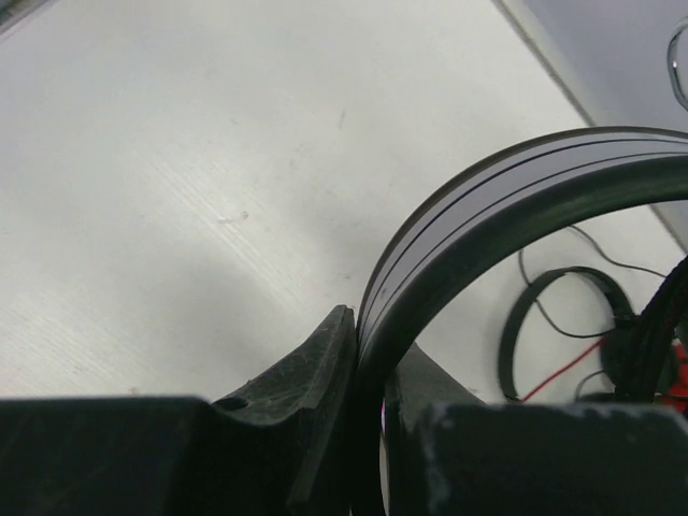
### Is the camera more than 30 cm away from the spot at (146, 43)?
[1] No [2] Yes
[2] Yes

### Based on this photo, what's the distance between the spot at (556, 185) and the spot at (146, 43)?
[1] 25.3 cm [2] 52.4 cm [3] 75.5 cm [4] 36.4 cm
[4] 36.4 cm

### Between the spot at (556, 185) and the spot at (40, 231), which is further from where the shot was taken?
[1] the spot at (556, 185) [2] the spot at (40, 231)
[2] the spot at (40, 231)

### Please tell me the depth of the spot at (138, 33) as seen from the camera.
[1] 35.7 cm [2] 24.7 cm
[1] 35.7 cm

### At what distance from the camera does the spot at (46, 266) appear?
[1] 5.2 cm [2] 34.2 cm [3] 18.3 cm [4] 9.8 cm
[2] 34.2 cm

